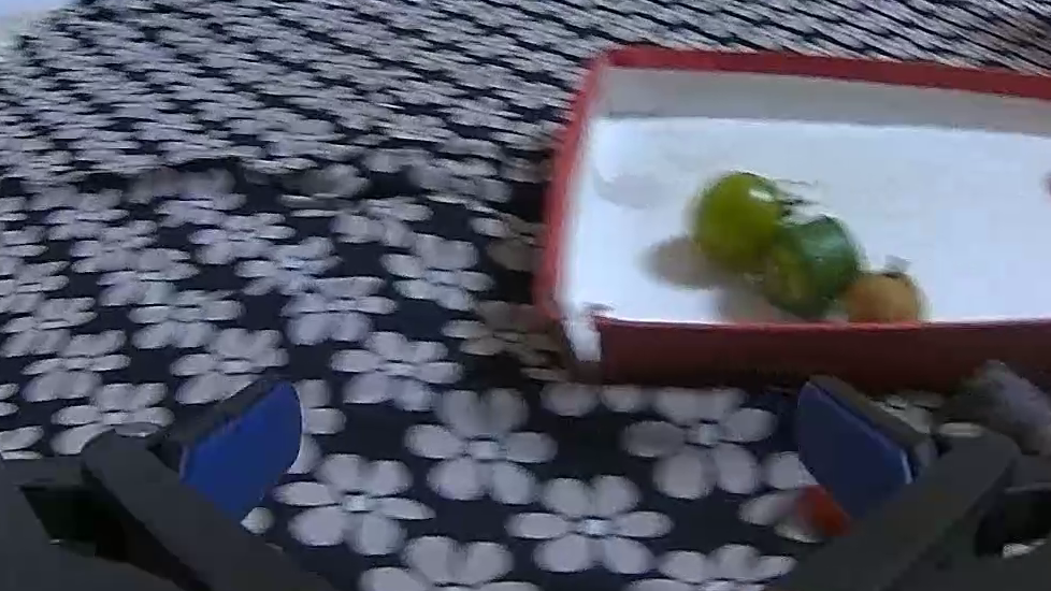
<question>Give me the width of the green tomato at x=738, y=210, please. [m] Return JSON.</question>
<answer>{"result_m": 0.030}</answer>
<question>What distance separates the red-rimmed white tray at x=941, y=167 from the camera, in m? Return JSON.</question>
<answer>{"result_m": 0.344}</answer>
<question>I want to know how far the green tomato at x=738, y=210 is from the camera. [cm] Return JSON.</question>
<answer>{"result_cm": 27.0}</answer>
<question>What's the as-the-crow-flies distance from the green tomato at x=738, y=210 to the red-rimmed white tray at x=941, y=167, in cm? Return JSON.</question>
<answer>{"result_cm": 14.1}</answer>
